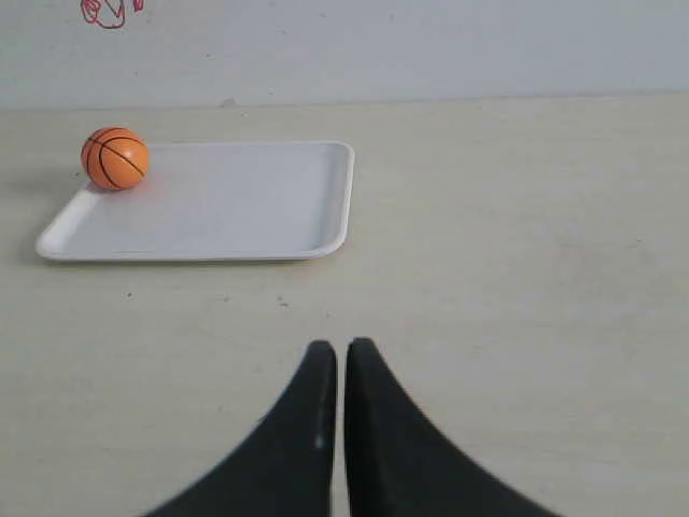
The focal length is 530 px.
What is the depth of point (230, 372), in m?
0.335
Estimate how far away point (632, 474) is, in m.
0.266
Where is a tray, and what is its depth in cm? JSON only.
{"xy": [211, 201], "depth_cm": 49.3}
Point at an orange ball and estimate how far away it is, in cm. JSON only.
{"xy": [113, 153], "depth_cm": 48.3}
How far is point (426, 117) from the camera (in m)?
0.617
